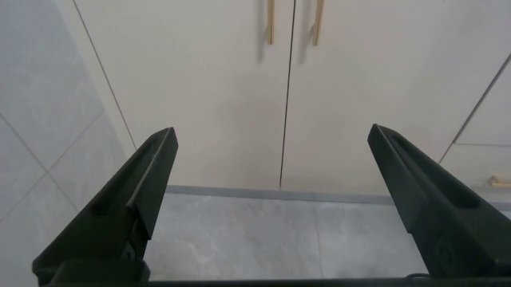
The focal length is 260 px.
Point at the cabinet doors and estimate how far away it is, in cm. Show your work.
Location: (359, 80)
Edge pixels: (289, 97), (479, 97)
Size in pixels = 479 − 289 = 190 px
Physical size ≈ 40.0 cm
Depth = focal length × physical size ÷ size in pixels = 260 × 40.0 ÷ 190 = 54.7 cm
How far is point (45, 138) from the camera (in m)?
0.460
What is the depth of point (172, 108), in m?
0.586
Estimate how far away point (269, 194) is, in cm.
85.8
